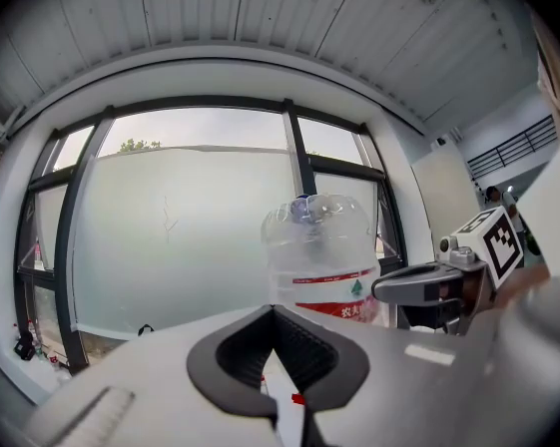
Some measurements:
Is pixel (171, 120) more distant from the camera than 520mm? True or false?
true
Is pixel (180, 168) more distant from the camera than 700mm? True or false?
true
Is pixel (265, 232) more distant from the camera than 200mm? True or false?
true
